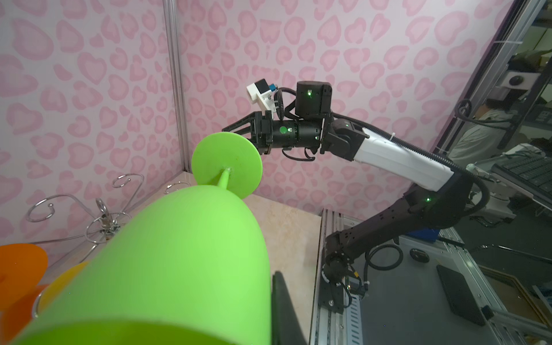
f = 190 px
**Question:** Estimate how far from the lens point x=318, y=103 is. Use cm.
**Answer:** 37.2cm.

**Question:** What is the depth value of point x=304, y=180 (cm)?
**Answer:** 87.0cm.

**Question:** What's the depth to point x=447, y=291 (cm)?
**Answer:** 61.9cm.

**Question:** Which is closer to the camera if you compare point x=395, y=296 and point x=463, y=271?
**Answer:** Point x=395, y=296.

